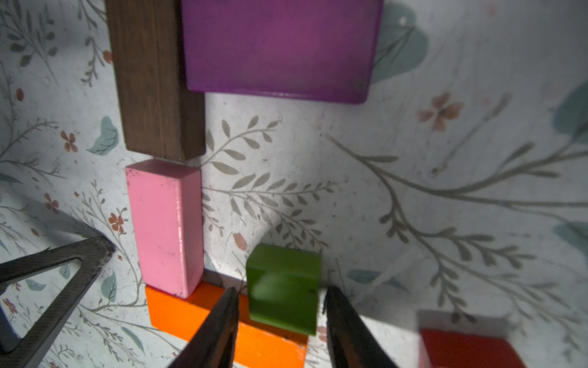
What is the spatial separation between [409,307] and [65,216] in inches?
8.20

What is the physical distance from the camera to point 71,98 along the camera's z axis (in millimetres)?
107

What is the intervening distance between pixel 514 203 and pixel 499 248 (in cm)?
1.6

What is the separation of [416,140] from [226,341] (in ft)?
0.316

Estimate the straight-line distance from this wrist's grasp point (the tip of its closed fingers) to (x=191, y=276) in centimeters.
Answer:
4.9

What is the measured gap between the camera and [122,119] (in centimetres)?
8.3

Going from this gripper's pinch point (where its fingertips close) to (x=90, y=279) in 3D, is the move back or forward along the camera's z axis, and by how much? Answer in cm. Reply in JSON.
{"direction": "forward", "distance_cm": 2.5}

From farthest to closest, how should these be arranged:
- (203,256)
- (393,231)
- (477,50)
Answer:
(203,256), (393,231), (477,50)

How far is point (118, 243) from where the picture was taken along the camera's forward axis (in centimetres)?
13.0

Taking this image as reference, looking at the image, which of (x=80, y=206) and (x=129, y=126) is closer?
(x=129, y=126)

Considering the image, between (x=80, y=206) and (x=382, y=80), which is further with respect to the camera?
(x=80, y=206)

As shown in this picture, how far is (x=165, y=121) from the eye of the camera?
0.077 metres

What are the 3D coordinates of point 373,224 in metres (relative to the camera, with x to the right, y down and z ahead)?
(0.035, 0.016, 0.080)

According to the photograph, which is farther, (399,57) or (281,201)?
(281,201)

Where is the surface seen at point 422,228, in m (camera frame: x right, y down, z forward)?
(0.051, 0.016, 0.076)

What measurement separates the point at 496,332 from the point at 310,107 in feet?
0.350

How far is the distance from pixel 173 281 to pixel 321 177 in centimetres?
8.7

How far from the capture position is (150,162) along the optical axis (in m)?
0.096

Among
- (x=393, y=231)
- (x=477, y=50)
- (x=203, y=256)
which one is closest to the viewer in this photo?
(x=477, y=50)

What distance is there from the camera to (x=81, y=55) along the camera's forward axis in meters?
0.097

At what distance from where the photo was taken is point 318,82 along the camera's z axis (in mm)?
59

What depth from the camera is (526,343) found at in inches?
3.02

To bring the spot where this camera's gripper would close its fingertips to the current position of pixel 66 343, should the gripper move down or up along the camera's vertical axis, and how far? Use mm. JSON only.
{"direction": "down", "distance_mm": 97}

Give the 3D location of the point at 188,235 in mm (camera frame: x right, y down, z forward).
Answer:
(-45, 24, 96)

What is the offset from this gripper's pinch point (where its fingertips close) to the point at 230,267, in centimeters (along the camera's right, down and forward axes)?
(-3.0, -0.8, 1.4)

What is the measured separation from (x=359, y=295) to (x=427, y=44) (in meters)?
0.091

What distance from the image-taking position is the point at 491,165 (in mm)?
65
